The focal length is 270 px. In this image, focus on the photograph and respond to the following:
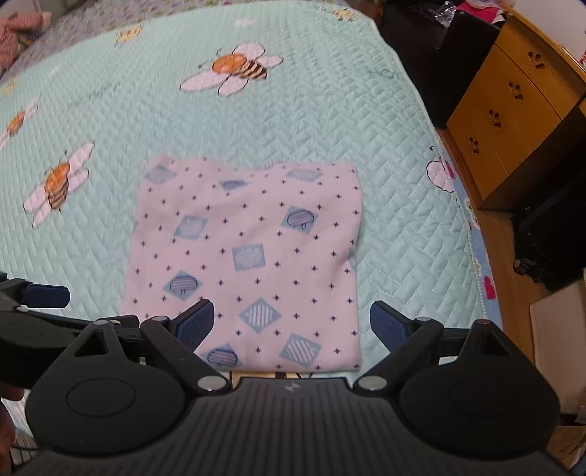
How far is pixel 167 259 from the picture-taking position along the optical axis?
9.38 inches

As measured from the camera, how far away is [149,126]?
0.31m

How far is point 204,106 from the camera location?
1.084 feet

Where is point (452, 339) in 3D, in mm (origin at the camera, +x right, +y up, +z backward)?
(57, -36, -82)

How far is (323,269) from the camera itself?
0.24 meters

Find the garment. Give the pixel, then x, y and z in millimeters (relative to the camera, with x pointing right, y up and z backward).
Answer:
[249,256], at (-41, -16, -246)

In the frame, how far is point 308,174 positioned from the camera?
287 millimetres

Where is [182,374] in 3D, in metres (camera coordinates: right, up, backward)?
(-0.030, -0.035, -0.061)

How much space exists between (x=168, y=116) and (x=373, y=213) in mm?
295

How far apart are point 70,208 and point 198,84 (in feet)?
0.85

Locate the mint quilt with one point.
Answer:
[330,117]

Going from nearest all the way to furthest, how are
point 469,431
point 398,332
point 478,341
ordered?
point 469,431 → point 478,341 → point 398,332

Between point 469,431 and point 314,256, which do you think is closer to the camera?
point 469,431

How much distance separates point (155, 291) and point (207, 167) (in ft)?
0.47

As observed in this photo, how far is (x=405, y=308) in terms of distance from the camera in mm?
231

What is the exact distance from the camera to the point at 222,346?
0.687 ft

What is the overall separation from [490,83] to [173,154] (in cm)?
105.6

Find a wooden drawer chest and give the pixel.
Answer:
(513, 110)

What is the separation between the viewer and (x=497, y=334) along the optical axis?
72mm

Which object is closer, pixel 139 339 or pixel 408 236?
pixel 139 339
